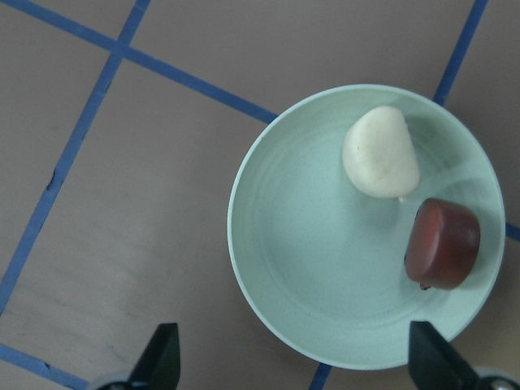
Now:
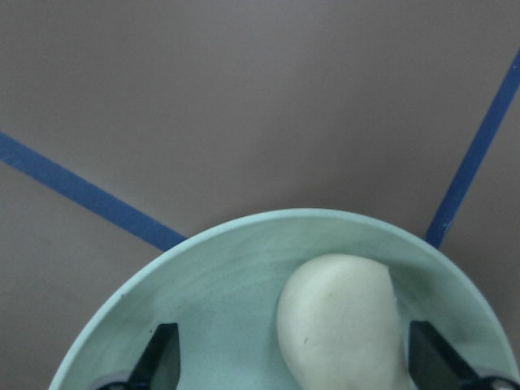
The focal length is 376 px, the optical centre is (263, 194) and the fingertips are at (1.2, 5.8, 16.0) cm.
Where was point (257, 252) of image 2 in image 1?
[326, 120]
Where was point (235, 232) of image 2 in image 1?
[312, 104]
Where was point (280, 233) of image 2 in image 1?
[338, 105]
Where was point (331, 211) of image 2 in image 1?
[366, 85]
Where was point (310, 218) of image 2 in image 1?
[355, 90]
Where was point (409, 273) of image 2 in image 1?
[419, 122]
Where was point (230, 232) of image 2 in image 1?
[309, 104]
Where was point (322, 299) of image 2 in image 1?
[365, 126]
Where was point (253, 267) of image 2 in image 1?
[325, 130]
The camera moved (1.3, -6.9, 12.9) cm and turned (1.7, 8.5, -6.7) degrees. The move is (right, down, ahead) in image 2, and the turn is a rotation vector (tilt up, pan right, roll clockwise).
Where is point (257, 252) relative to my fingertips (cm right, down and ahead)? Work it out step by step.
Same point in image 1: (326, 120)
Lens distortion: small
Corrected for the turn = (326, 120) rotated by (-1.7, -8.5, 6.7) degrees = (277, 137)
Disparity in y = 137 - 252 = -115 px
Pixels from centre = 137 - 194 = -57 px
Depth = (focal length * move down - pixels from centre * move ahead) / disparity = (376 * (-6.9) - (-57) * 12.9) / (-115) = (-2594.4 - (-735.3)) / (-115) = -1859.1 / (-115) = 16.2 cm
Right of the camera = (x - centre x) * depth / focal length = (257 - 263) * 16.2 / 376 = -0.3 cm
Down from the camera = (y - centre y) * depth / focal length = (252 - 194) * 16.2 / 376 = 2.5 cm
From the fingertips = (right, down, depth) - fingertips = (-0.3, 2.5, 16.2) - (1.2, 5.8, 16.0) = (-1.5, -3.3, 0.2) cm
Between the fingers? no
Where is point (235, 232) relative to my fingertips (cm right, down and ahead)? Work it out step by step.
Same point in image 1: (312, 104)
Lens distortion: small
Corrected for the turn = (312, 104) rotated by (-1.7, -8.5, 6.7) degrees = (265, 120)
Disparity in y = 120 - 232 = -112 px
Pixels from centre = 120 - 194 = -74 px
Depth = (focal length * move down - pixels from centre * move ahead) / disparity = (376 * (-6.9) - (-74) * 12.9) / (-112) = (-2594.4 - (-954.6)) / (-112) = -1639.8 / (-112) = 14.6 cm
Right of the camera = (x - centre x) * depth / focal length = (235 - 263) * 14.6 / 376 = -1.1 cm
Down from the camera = (y - centre y) * depth / focal length = (232 - 194) * 14.6 / 376 = 1.5 cm
From the fingertips = (right, down, depth) - fingertips = (-1.1, 1.5, 14.6) - (1.2, 5.8, 16.0) = (-2.3, -4.3, -1.4) cm
Between the fingers? no
